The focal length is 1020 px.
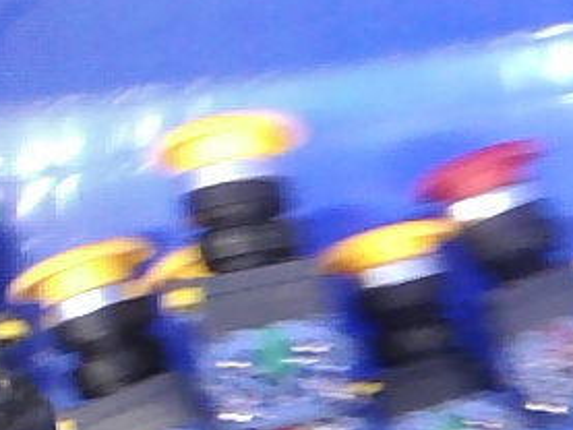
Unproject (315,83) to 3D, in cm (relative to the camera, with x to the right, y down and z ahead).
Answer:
(0.9, -4.1, 31.8)

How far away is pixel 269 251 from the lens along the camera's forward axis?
24.6 cm

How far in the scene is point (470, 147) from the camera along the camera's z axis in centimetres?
30.9

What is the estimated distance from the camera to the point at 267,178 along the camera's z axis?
249mm

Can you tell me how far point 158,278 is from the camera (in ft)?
0.90

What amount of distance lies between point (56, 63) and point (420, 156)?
0.12 m

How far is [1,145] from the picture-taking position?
31.2cm

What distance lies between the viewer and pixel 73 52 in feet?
1.05

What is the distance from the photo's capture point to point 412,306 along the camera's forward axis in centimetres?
26.9

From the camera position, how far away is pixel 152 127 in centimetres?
31.3

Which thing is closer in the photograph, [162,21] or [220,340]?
[220,340]

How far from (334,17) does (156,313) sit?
11.4cm

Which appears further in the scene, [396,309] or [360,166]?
[360,166]

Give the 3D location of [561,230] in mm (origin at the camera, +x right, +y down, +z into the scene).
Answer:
(76, 4, 279)

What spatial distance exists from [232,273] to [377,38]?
11.4cm

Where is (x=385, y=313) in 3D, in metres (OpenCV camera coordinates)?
(0.027, 0.026, 0.271)

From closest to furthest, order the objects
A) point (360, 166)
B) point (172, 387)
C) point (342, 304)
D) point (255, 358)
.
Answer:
point (255, 358) → point (172, 387) → point (342, 304) → point (360, 166)

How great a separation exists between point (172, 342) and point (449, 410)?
75 millimetres

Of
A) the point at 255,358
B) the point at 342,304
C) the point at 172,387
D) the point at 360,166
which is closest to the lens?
the point at 255,358

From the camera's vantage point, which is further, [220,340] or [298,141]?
[298,141]

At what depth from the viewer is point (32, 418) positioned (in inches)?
4.30

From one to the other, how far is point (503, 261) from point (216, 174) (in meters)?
0.08
